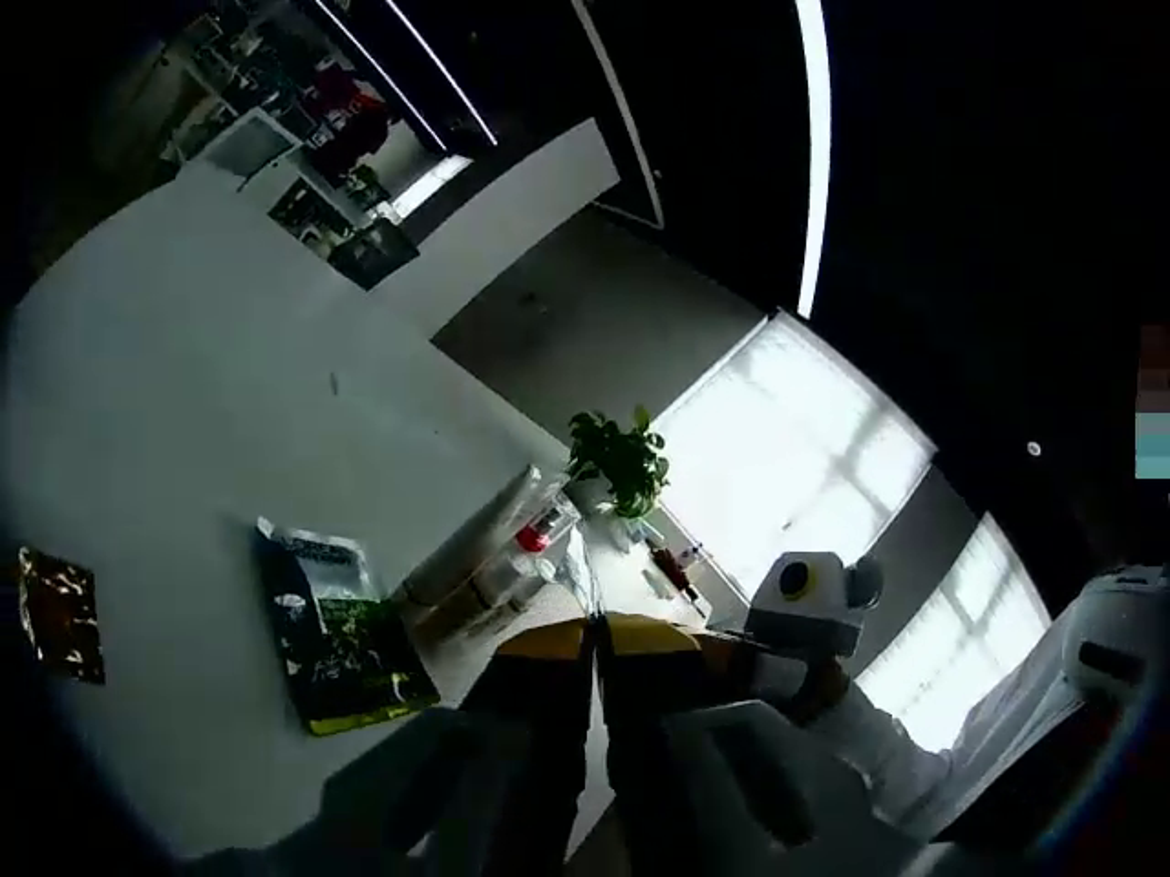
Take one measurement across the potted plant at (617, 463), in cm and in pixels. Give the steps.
True span ≈ 30.7 cm
Edge pixels: (613, 421), (622, 516)
Span in pixels = √((622 - 613)² + (516 - 421)²) = 95 px
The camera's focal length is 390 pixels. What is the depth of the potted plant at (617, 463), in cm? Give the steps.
Distance = focal length × true span / span in pixels = 390 × 30.7 / 95 = 126.0 cm
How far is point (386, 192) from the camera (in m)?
2.701
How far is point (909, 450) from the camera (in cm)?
210.5
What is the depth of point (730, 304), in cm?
291.9
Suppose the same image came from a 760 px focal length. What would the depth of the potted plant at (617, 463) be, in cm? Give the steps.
Distance = focal length × true span / span in pixels = 760 × 30.7 / 95 = 245.6 cm
